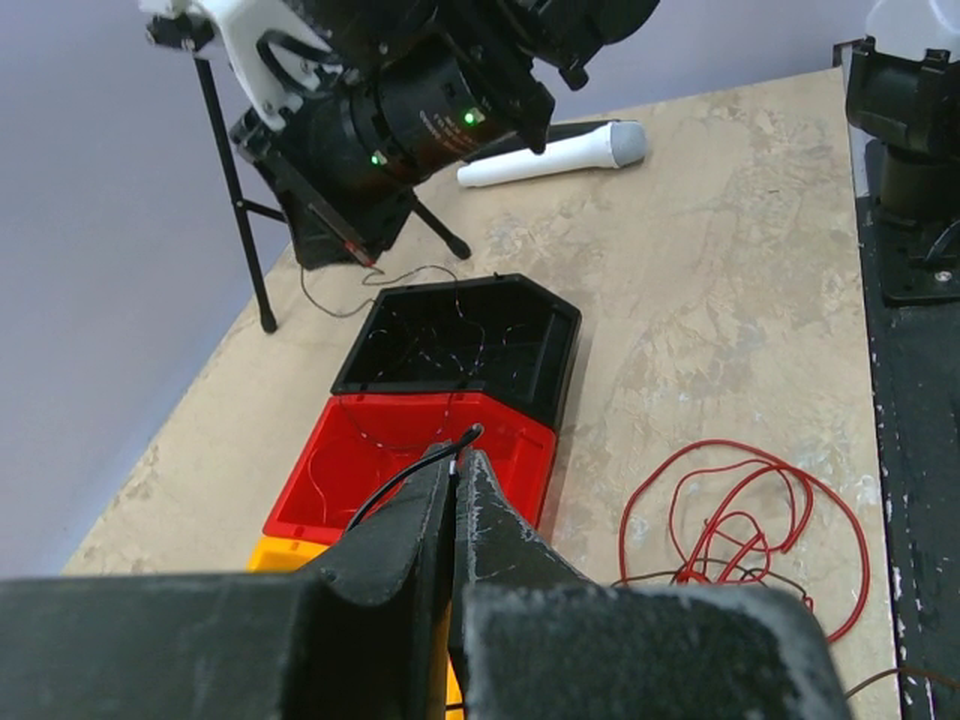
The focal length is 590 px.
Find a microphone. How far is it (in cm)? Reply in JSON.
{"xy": [618, 143], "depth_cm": 63.0}
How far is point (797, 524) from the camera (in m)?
0.356
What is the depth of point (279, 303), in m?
0.750
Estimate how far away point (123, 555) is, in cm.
56.2
